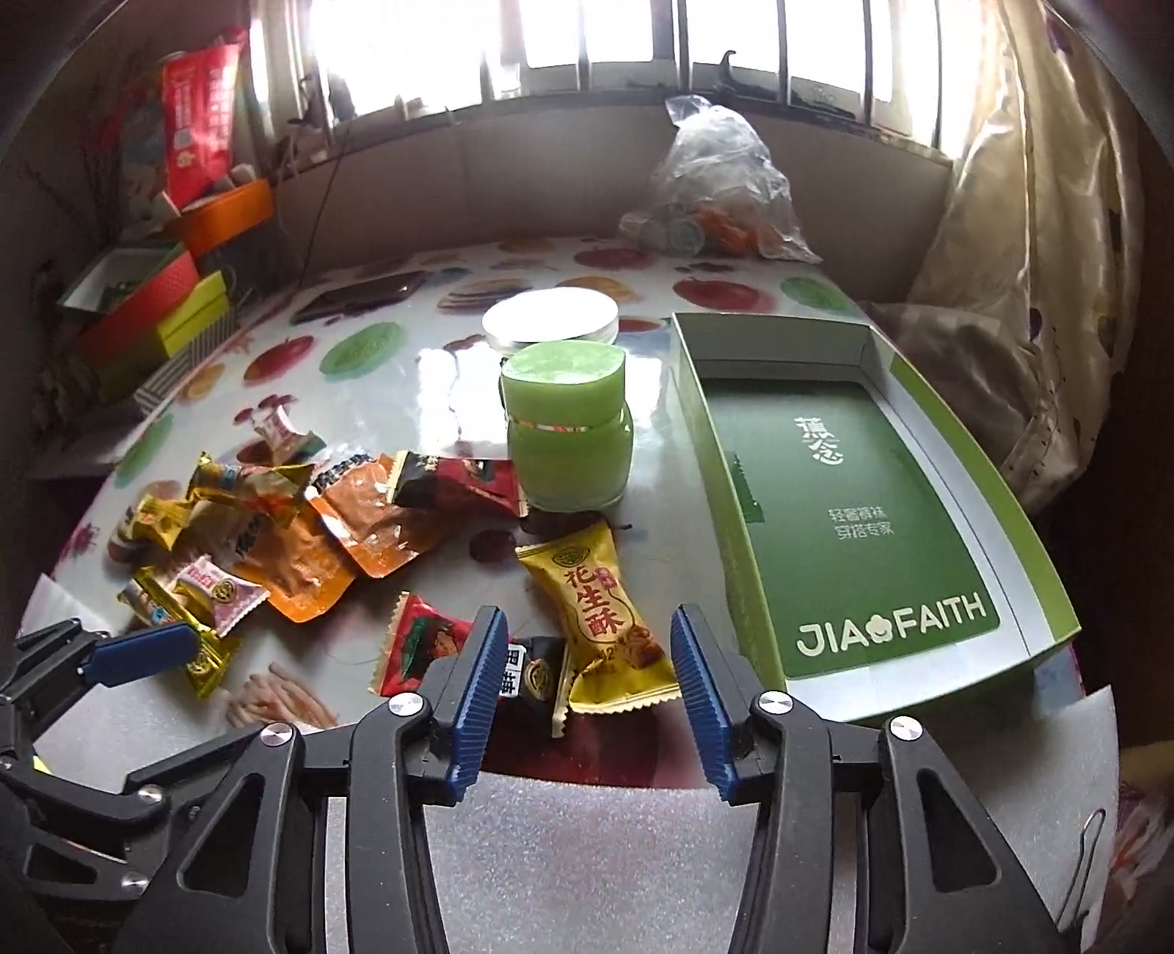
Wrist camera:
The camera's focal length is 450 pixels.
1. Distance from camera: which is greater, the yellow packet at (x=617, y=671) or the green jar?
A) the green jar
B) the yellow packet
A
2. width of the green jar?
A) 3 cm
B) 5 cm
B
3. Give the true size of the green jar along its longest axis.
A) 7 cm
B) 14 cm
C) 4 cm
A
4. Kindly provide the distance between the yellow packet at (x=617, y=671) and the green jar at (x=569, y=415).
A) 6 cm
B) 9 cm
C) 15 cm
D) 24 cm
B
